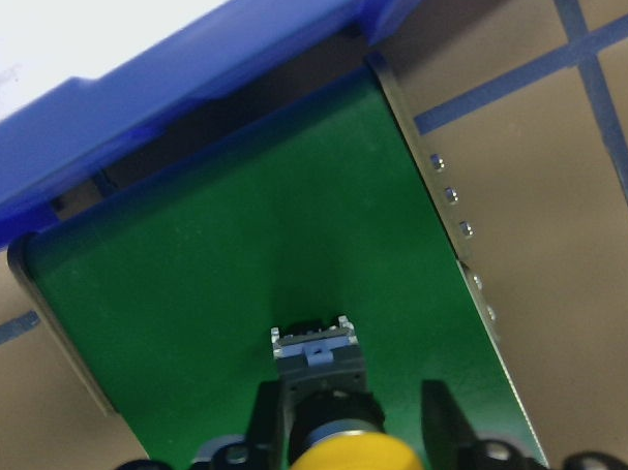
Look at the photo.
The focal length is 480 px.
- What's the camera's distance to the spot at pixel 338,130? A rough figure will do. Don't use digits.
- Eighteen centimetres.
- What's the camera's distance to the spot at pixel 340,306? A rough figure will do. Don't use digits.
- Twenty centimetres.
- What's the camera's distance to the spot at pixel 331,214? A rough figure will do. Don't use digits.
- Nineteen centimetres.
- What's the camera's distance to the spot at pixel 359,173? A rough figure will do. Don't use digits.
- Nineteen centimetres.
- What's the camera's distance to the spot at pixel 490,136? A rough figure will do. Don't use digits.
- Twenty-four centimetres.
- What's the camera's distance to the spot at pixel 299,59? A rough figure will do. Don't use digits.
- Twenty-three centimetres.
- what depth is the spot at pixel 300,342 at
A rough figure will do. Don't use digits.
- Nineteen centimetres.
